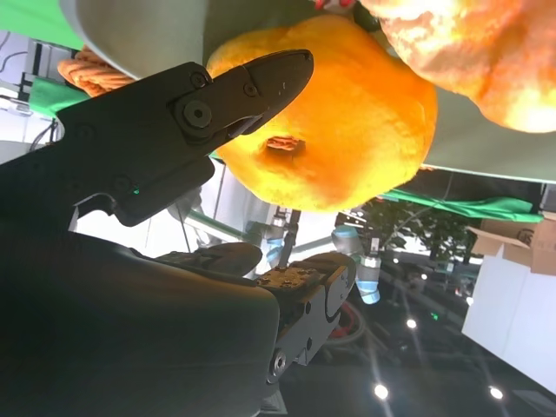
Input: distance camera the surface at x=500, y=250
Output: Approximately 2.106 meters.
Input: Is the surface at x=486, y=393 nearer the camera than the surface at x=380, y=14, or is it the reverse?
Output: The surface at x=380, y=14.
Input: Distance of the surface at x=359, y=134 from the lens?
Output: Approximately 0.134 meters.
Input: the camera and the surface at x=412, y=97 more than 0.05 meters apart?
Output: Yes.
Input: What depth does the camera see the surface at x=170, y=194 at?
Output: Approximately 0.082 meters.
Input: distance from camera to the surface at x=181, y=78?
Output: Approximately 0.080 meters.
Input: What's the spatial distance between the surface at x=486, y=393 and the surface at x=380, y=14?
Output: Approximately 4.879 meters.
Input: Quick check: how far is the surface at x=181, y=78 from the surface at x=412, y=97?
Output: Approximately 0.088 meters.
